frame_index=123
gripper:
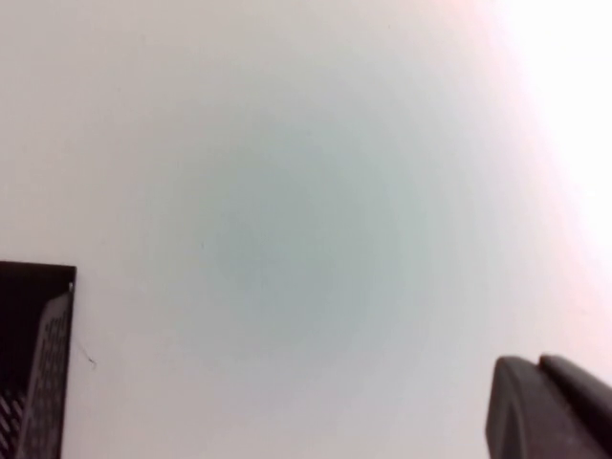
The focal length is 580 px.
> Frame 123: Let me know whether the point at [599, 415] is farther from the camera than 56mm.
yep
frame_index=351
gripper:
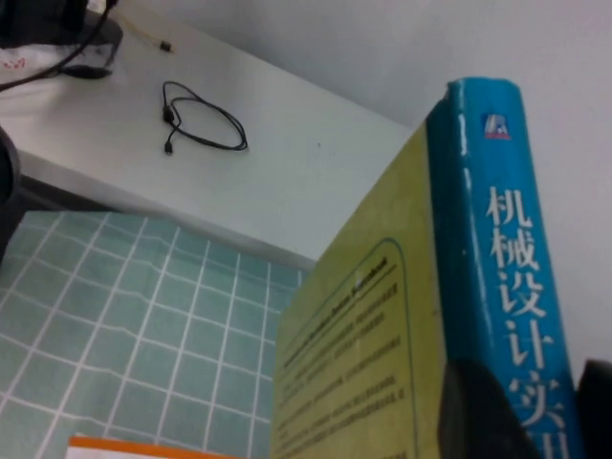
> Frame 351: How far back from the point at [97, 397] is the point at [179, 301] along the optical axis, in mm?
121
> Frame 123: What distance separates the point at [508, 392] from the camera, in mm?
102
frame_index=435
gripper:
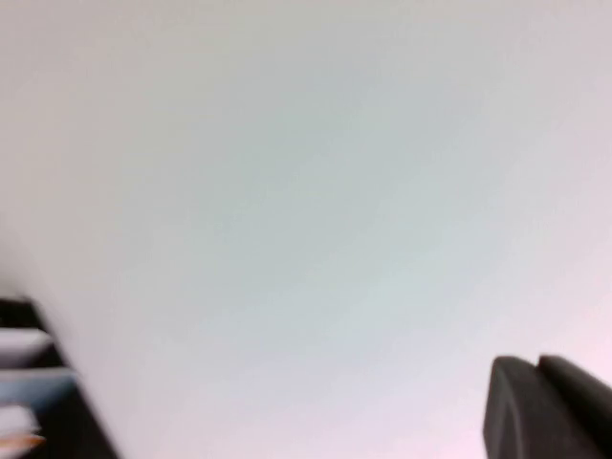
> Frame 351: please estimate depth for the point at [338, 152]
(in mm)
945
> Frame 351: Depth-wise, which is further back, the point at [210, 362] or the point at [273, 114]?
point at [273, 114]
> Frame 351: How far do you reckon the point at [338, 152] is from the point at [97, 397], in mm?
578
